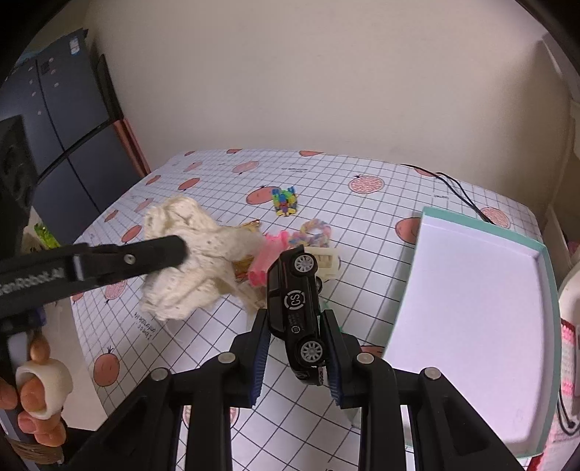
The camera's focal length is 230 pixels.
point (238, 162)/point (156, 99) closer to camera:
Point (238, 162).
point (174, 125) camera depth:
36.7 inches.
range point (238, 162) to point (323, 225):
16.2 inches.
point (155, 167) z distance from camera:
54.5 inches.
point (305, 156) camera distance:
21.4 inches.
point (323, 225) distance from lens:
11.9 inches.
camera-to-point (320, 120) distance:
21.9 inches.
